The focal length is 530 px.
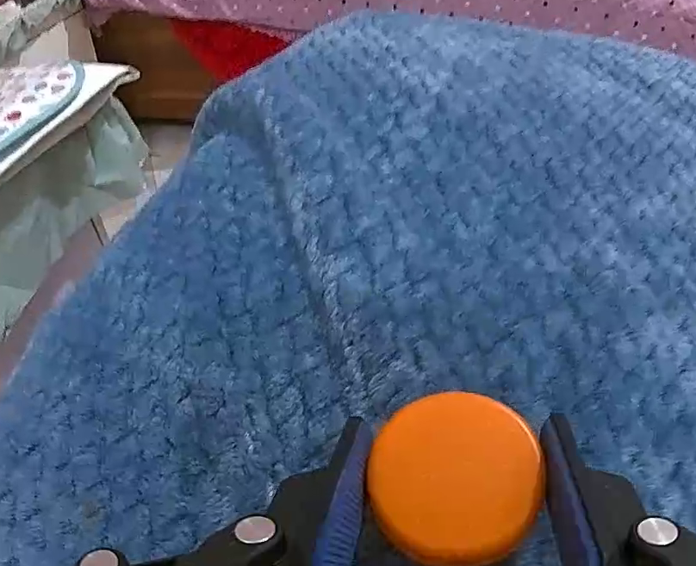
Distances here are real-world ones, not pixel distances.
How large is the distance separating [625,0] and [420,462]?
839 millimetres

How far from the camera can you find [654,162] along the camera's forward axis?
21.3 cm

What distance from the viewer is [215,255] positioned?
0.193m

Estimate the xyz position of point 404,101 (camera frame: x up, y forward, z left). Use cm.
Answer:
(9.0, 25.4, -2.6)

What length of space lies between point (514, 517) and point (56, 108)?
52.0 centimetres

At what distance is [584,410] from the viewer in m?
0.139

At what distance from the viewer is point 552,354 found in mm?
152

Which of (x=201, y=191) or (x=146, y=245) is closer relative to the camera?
(x=146, y=245)

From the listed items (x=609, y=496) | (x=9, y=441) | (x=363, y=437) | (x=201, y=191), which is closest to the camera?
(x=609, y=496)

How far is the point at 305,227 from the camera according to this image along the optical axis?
194 millimetres

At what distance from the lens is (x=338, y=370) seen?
15.5 centimetres

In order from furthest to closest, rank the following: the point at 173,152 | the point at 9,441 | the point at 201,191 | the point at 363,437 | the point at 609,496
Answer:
the point at 173,152, the point at 201,191, the point at 9,441, the point at 363,437, the point at 609,496

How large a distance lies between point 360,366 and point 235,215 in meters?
0.087

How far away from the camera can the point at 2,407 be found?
6.23 inches

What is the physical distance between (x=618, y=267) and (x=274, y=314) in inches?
4.79

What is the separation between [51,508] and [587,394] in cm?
16.3

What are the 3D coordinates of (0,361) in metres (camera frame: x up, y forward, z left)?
(-0.080, 0.500, 0.396)

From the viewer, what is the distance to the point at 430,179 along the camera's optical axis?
0.696 ft

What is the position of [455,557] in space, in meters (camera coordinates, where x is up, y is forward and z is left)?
(-0.054, 0.093, -0.019)

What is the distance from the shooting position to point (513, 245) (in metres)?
0.184

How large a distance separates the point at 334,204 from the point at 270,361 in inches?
2.71

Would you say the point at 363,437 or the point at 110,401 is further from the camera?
the point at 110,401

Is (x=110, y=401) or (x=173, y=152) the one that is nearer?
(x=110, y=401)
